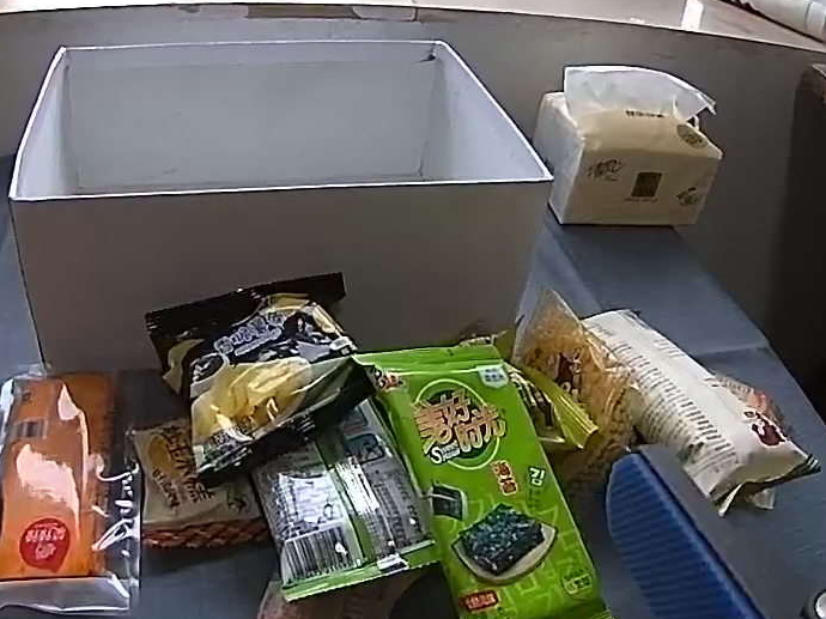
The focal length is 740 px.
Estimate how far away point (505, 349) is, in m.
0.381
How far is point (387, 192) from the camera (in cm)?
37.0
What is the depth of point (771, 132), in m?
0.716
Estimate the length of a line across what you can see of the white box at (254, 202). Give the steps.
Actual span ≈ 28.0 cm
Edge pixels: (12, 211), (547, 192)
Apparent span = √((547 - 12)² + (211 - 192)²) = 535 px
